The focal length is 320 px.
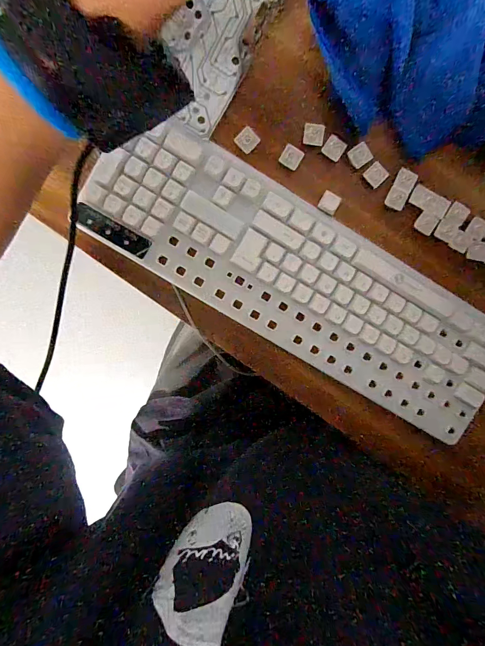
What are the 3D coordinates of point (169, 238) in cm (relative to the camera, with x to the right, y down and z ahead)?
(-6.6, -7.7, 29.0)

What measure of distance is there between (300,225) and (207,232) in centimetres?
8.5

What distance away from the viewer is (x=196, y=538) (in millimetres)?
207

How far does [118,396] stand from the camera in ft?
1.525

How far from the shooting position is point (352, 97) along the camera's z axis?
0.929ft

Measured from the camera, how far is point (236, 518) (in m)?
0.231

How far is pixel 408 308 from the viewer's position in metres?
0.303

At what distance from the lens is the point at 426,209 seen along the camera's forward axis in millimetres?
298

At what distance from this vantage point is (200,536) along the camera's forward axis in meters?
0.209

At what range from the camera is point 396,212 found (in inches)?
11.90

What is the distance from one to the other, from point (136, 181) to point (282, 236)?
0.139 metres

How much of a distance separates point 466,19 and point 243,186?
0.208m

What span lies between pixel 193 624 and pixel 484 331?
1.078 feet

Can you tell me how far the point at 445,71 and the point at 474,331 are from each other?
0.227 metres

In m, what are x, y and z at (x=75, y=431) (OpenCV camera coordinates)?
(-0.213, 0.139, 0.410)

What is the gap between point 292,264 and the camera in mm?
297

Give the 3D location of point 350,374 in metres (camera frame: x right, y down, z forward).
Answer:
(0.104, 0.049, 0.308)

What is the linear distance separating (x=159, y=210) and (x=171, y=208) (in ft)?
0.037
